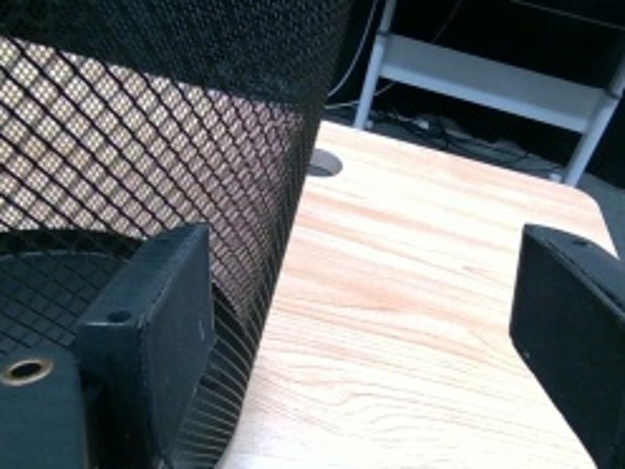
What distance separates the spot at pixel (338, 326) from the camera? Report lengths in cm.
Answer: It's about 30.7 cm away.
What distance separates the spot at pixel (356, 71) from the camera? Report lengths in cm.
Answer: It's about 199.2 cm away.
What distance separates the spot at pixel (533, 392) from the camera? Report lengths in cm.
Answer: It's about 29.1 cm away.
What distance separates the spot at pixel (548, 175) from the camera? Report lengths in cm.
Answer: It's about 193.7 cm away.
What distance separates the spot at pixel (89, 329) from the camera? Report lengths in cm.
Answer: It's about 6.7 cm away.
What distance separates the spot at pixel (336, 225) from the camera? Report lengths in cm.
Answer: It's about 38.7 cm away.
